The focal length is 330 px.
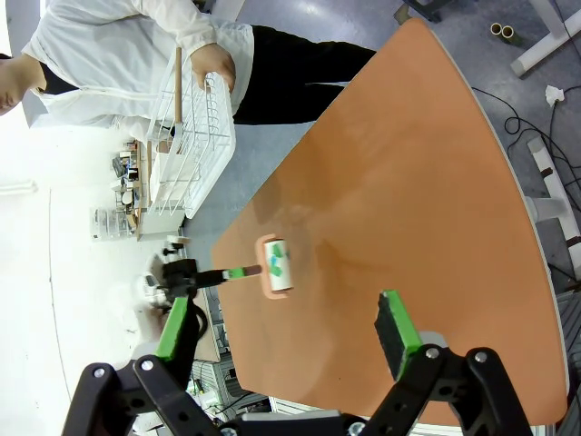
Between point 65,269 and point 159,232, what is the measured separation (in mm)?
1331

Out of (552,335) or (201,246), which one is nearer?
(552,335)

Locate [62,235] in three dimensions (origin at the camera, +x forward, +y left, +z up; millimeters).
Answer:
(3313, 2777, -137)

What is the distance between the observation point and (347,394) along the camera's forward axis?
62.6 cm

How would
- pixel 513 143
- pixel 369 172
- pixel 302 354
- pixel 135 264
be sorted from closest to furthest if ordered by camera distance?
1. pixel 369 172
2. pixel 302 354
3. pixel 513 143
4. pixel 135 264

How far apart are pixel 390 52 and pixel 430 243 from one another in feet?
1.064

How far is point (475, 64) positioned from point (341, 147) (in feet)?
3.017

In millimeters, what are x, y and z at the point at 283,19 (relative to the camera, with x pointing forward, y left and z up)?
(2421, 63, 1740)

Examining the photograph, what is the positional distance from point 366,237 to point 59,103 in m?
0.879

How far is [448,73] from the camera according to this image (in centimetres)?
39.8

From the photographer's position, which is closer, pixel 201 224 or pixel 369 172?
pixel 369 172

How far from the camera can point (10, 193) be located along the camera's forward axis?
9.936 ft

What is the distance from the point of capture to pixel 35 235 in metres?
3.108

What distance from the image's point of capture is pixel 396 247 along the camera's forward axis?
20.23 inches

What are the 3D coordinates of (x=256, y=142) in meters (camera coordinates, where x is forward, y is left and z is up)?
(2.659, 0.287, 0.682)

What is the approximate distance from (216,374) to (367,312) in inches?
62.39

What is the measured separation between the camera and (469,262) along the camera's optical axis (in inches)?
15.48

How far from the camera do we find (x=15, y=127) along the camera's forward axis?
251.7 centimetres

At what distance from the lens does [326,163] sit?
0.674m

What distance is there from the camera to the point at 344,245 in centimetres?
63.2

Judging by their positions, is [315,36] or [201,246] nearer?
[315,36]

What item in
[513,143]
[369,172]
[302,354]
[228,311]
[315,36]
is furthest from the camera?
[315,36]

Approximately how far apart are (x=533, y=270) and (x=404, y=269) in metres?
0.216
